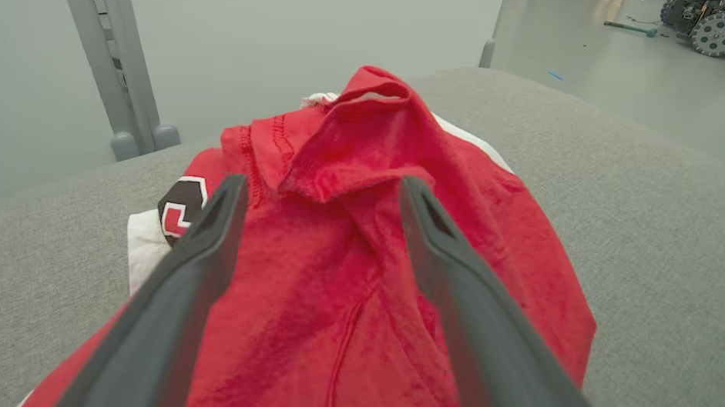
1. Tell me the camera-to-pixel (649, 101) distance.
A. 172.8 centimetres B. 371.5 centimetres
A
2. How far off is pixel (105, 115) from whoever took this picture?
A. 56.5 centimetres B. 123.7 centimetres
A
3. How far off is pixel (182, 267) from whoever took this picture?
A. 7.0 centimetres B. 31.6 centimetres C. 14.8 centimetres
A
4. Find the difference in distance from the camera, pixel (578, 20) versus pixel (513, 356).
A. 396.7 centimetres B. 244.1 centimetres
B
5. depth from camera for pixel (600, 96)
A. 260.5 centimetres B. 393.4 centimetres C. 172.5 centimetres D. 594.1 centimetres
C
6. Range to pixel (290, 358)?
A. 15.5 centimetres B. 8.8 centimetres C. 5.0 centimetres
A
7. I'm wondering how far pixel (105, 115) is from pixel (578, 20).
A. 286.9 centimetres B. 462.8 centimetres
A
